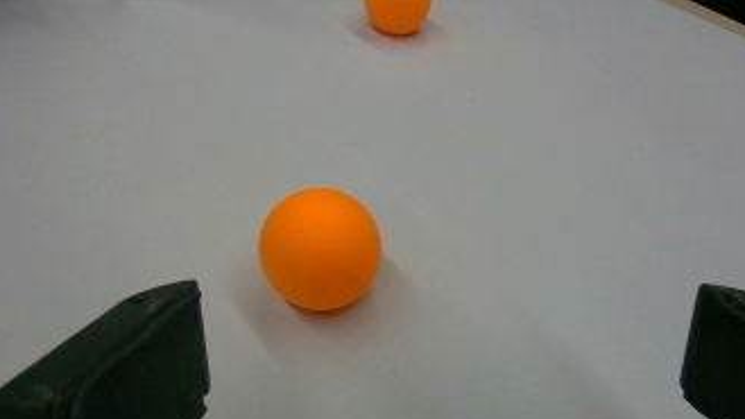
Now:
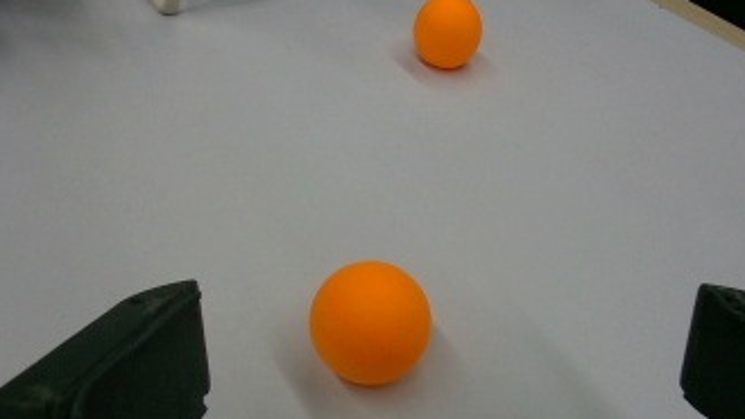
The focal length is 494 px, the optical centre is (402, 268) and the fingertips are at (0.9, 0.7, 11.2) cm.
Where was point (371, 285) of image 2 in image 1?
[320, 209]
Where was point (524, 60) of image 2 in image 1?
[476, 26]
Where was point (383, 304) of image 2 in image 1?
[336, 231]
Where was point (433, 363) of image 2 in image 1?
[388, 289]
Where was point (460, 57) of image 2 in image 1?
[412, 22]
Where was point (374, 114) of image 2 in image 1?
[328, 76]
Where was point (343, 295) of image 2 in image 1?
[294, 222]
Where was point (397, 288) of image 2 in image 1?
[347, 212]
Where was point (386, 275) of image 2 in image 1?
[336, 201]
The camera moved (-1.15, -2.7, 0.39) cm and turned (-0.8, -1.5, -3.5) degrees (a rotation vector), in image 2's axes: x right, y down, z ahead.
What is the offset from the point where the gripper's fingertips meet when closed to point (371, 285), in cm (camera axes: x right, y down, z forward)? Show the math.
In image 1: (320, 209)
Lens distortion: small
Corrected for the turn = (320, 209) rotated by (0.8, 1.5, 3.5) degrees = (337, 198)
Disparity in y = 198 − 285 = -87 px
Pixels from centre = 198 − 268 = -70 px
Depth = (focal length × move down − pixels from centre × move ahead) / disparity = (494 × (-2.7) − (-70) × 0.39) / (-87) = (-1333.8 − (-27.3)) / (-87) = -1306.5 / (-87) = 15.0 cm
Right of the camera = (x − centre x) × depth / focal length = (371 − 402) × 15.0 / 494 = -0.9 cm
Down from the camera = (y − centre y) × depth / focal length = (285 − 268) × 15.0 / 494 = 0.5 cm
Offset = (right, down, depth) − fingertips = (-0.9, 0.5, 15.0) − (0.9, 0.7, 11.2) = (-1.8, -0.2, 3.8) cm
Would the fingertips close on that exact spot? no
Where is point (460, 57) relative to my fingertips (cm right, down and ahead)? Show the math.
In image 1: (412, 22)
Lens distortion: small
Corrected for the turn = (412, 22) rotated by (0.8, 1.5, 3.5) degrees = (440, 14)
Disparity in y = 14 − 57 = -43 px
Pixels from centre = 14 − 268 = -254 px
Depth = (focal length × move down − pixels from centre × move ahead) / disparity = (494 × (-2.7) − (-254) × 0.39) / (-43) = (-1333.8 − (-99.06)) / (-43) = -1234.74 / (-43) = 28.7 cm
Right of the camera = (x − centre x) × depth / focal length = (460 − 402) × 28.7 / 494 = 3.4 cm
Down from the camera = (y − centre y) × depth / focal length = (57 − 268) × 28.7 / 494 = -12.3 cm
Offset = (right, down, depth) − fingertips = (3.4, -12.3, 28.7) − (0.9, 0.7, 11.2) = (2.5, -13.0, 17.5) cm
Would the fingertips close on that exact spot? no
